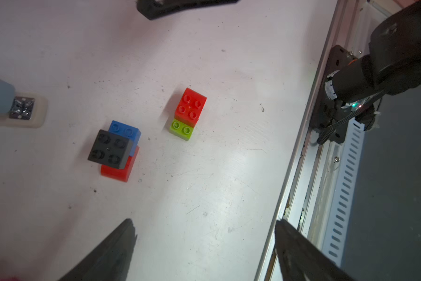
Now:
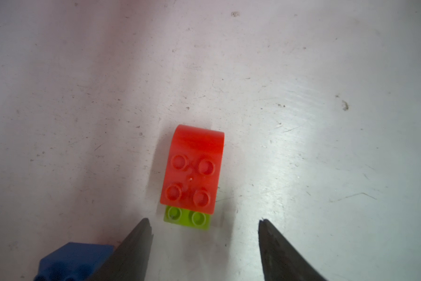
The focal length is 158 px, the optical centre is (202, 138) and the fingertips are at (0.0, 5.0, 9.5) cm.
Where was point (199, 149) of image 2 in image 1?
[195, 97]
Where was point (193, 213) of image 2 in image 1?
[184, 127]
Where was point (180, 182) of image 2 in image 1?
[184, 108]
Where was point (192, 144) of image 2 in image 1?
[193, 94]
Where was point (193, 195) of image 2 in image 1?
[189, 113]
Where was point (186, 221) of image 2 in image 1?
[180, 131]
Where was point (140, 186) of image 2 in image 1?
[156, 115]
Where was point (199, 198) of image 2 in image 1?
[191, 117]
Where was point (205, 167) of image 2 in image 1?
[197, 104]
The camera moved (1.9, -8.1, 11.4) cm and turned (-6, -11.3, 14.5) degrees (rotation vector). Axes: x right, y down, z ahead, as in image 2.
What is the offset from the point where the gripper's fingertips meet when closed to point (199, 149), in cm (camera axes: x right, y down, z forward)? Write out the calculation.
Match in image 1: (195, 97)
Lens distortion: small, but non-square pixels can throw off triangulation
Estimated depth: about 9.6 cm
Right of the camera = (x - centre x) * depth / focal length = (199 - 202) * 9.6 / 158 = -0.2 cm
Down from the camera = (y - centre y) * depth / focal length = (149 - 138) * 9.6 / 158 = 0.7 cm
Offset = (right, down, depth) - fingertips = (-0.2, 0.7, 9.6) - (0.0, 5.0, 9.5) = (-0.2, -4.3, 0.1) cm
Between the fingers? no
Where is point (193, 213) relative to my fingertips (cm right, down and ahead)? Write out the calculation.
Match in image 1: (184, 127)
Lens distortion: small
Corrected for the turn = (184, 127) rotated by (6, 11.3, -14.5) degrees = (211, 111)
Disparity in y = 111 - 213 = -102 px
Pixels from centre = 111 - 138 = -27 px
Depth = (focal length * move down - pixels from centre * move ahead) / disparity = (158 * (-8.1) - (-27) * 11.4) / (-102) = (-1279.8 - (-307.8)) / (-102) = -972 / (-102) = 9.5 cm
Right of the camera: about -0.6 cm
Down from the camera: about 4.2 cm
Offset = (right, down, depth) - fingertips = (-0.6, 4.2, 9.5) - (0.0, 5.0, 9.5) = (-0.6, -0.8, 0.0) cm
Between the fingers? yes
